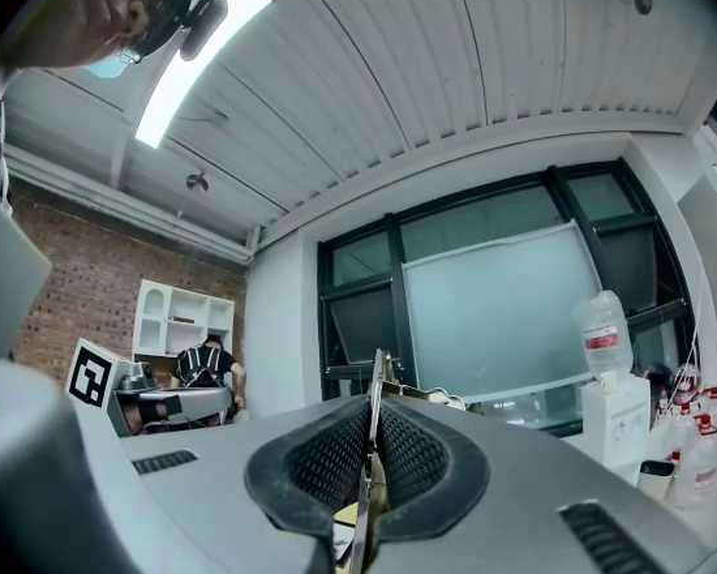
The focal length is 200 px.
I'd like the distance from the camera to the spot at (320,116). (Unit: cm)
124.4

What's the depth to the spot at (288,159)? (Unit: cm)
158.2

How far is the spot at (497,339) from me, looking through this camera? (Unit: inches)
48.5

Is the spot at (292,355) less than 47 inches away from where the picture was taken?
No.

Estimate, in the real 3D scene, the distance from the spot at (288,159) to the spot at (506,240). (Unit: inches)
78.5

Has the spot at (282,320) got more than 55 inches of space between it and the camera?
Yes.

